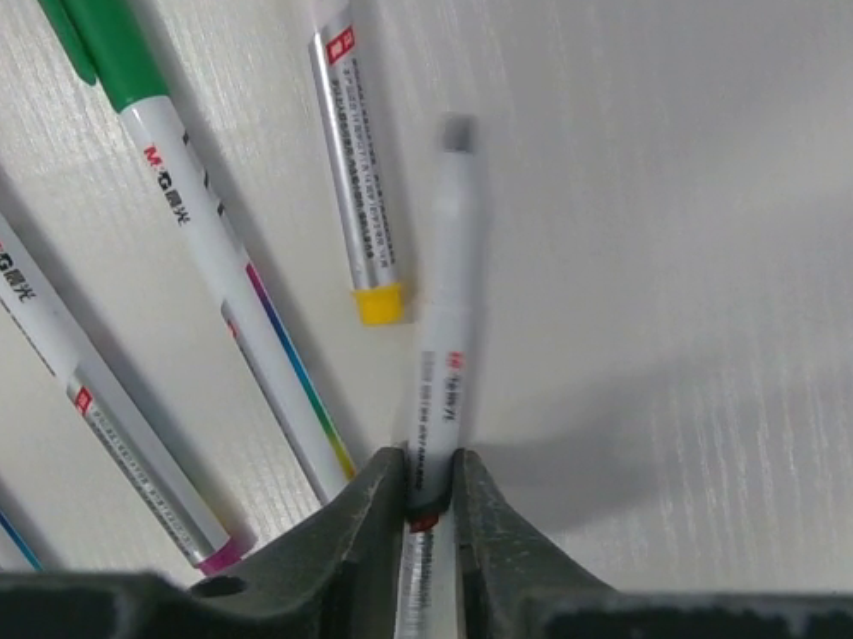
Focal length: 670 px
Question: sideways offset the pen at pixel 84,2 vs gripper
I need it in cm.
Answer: I'd say 6.9cm to the left.

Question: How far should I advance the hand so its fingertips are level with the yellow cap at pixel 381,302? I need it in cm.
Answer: Close to 1.6cm.

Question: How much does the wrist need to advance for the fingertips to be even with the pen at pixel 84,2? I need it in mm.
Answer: That'd be 46mm.

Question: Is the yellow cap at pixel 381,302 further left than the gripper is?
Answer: yes

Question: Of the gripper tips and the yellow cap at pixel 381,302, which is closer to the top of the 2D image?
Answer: The yellow cap at pixel 381,302 is nearer the top of the 2D image than the gripper tips.

